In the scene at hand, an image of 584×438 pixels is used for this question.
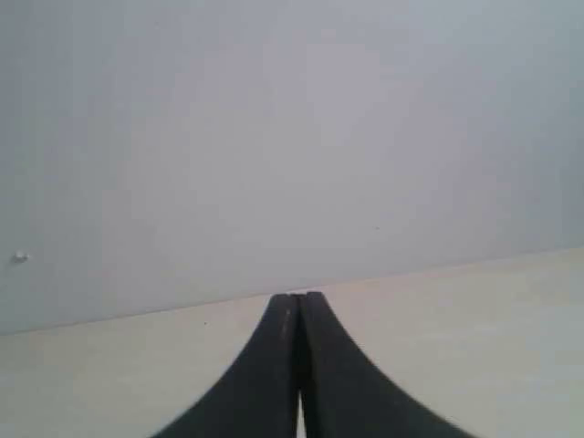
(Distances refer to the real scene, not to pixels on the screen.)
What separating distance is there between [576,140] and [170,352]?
24.67 inches

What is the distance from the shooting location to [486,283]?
0.64 m

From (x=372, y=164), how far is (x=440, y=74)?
0.15m

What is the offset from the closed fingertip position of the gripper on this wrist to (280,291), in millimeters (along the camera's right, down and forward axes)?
(-18, 109, 592)

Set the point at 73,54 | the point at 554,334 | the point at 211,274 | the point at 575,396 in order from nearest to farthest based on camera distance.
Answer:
1. the point at 575,396
2. the point at 554,334
3. the point at 73,54
4. the point at 211,274

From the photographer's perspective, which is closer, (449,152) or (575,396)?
(575,396)

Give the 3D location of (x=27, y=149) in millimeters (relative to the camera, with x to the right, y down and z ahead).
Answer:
(-372, -74, 643)

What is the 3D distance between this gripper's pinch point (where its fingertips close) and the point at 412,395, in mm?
380

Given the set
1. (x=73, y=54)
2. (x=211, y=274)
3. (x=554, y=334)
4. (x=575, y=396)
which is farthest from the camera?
(x=211, y=274)

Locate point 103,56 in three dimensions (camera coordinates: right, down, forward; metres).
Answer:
(-0.250, -0.194, 0.605)

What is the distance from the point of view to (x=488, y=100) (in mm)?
623

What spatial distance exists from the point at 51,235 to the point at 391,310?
1.669ft

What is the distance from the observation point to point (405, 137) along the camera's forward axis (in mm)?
640

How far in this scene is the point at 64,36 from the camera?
597 millimetres

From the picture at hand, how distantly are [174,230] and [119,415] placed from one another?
0.894 ft

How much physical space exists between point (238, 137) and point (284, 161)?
7.3cm

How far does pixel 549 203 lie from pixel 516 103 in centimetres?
16.2

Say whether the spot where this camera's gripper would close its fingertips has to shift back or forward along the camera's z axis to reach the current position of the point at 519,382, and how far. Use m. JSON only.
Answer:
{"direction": "forward", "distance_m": 0.323}

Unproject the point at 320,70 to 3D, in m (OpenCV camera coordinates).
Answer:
(0.041, -0.177, 0.612)

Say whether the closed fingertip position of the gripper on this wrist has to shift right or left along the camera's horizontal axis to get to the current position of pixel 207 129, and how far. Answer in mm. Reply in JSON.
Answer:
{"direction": "left", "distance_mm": 119}

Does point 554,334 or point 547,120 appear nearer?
point 554,334

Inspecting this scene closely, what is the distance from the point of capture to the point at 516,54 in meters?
0.60

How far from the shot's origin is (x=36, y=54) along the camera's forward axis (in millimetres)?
603

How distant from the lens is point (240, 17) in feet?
1.94

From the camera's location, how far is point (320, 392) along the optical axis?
76 mm

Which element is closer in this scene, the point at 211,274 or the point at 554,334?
the point at 554,334

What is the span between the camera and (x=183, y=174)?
25.81 inches
